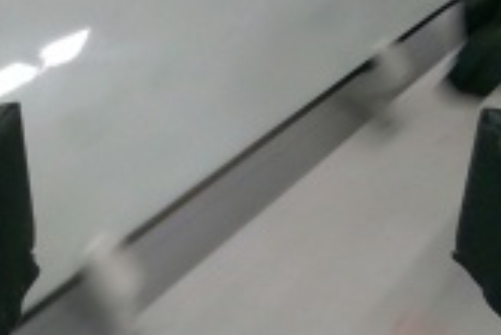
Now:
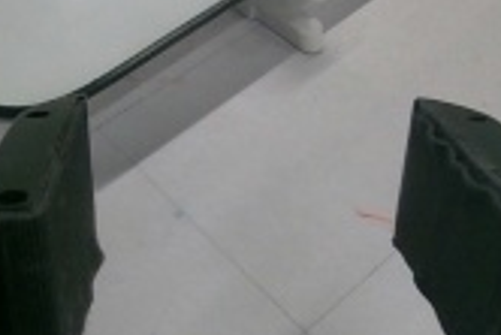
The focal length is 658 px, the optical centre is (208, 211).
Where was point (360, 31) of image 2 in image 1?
[177, 308]
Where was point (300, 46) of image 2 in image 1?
[115, 330]
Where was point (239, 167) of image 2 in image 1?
out of view
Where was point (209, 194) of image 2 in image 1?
out of view
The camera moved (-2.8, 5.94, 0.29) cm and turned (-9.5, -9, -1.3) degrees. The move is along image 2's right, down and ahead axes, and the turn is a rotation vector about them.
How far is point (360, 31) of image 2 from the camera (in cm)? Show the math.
Match in image 1: (177, 308)
Lens distortion: small
Corrected for the turn = (177, 308) rotated by (9.5, 9, 1.3) degrees = (280, 199)
Shift in y = 199 - 31 = 168 px
Pixels from centre = 199 - 211 = -12 px
Depth = (focal length * move down - pixels from centre * move ahead) / shift = (658 * 5.94 - (-12) * 0.29) / 168 = (3908.52 - (-3.48)) / 168 = 3912 / 168 = 23.3 cm
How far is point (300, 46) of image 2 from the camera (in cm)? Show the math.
Match in image 1: (115, 330)
Lens distortion: small
Corrected for the turn = (115, 330) rotated by (9.5, 9, 1.3) degrees = (218, 218)
Shift in y = 218 - 46 = 172 px
Pixels from centre = 218 - 211 = 7 px
Depth = (focal length * move down - pixels from centre * move ahead) / shift = (658 * 5.94 - 7 * 0.29) / 172 = (3908.52 - 2.03) / 172 = 3906.49 / 172 = 22.7 cm
